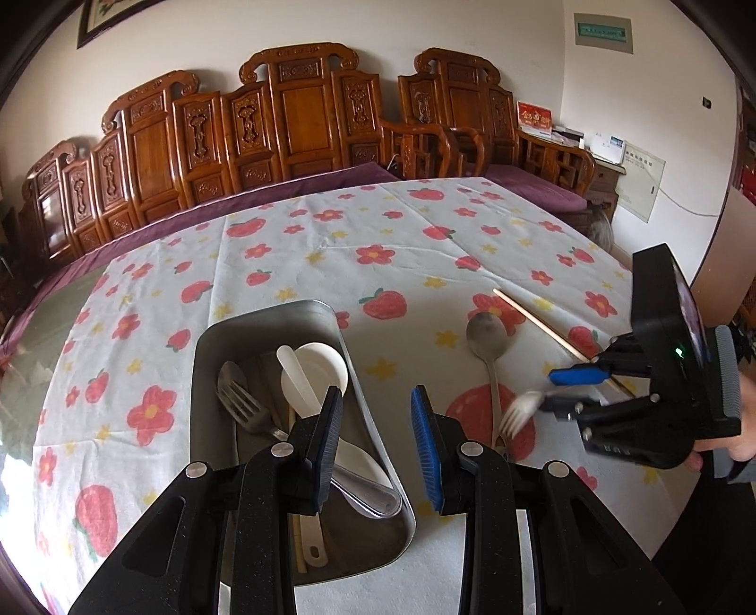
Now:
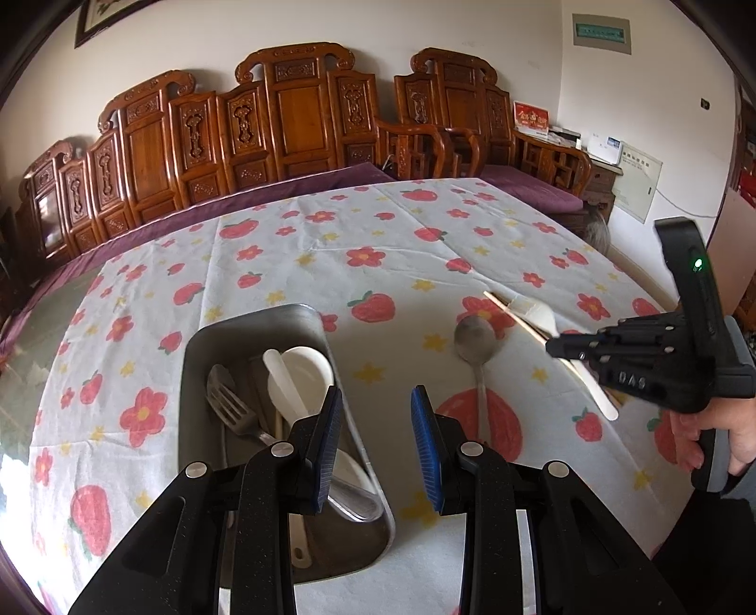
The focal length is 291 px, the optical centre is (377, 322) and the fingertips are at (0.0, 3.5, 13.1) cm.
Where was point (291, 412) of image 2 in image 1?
[305, 408]
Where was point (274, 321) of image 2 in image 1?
[286, 317]
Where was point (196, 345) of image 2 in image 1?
[206, 342]
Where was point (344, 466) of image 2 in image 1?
[359, 462]
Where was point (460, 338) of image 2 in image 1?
[473, 335]
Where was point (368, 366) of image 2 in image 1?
[382, 362]
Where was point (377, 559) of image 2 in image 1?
[396, 556]
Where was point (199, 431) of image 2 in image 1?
[209, 428]
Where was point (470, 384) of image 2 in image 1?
[483, 379]
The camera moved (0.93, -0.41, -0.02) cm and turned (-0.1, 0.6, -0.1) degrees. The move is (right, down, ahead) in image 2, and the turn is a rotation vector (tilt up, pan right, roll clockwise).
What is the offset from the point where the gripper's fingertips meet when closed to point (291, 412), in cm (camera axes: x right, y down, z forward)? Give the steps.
Same point in image 1: (305, 408)
Lens distortion: too large to triangulate
Depth ~ 21.1 cm
Right of the camera ~ -6.7 cm
Down from the camera ~ 7.0 cm
From the fingertips = (right, down, depth) - fingertips = (-6.7, 7.0, 21.1) - (0.0, 3.5, 13.1) = (-6.7, 3.5, 8.0) cm
Would closing now pinch that exact spot? no
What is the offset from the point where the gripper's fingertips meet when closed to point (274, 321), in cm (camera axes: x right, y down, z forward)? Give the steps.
Same point in image 1: (286, 317)
Lens distortion: too large to triangulate
Depth ~ 24.6 cm
Right of the camera ~ -9.1 cm
Down from the camera ~ 0.0 cm
From the fingertips = (right, down, depth) - fingertips = (-9.1, 0.0, 24.6) - (0.0, 3.5, 13.1) = (-9.1, -3.5, 11.5) cm
Would closing now pinch that exact spot? no
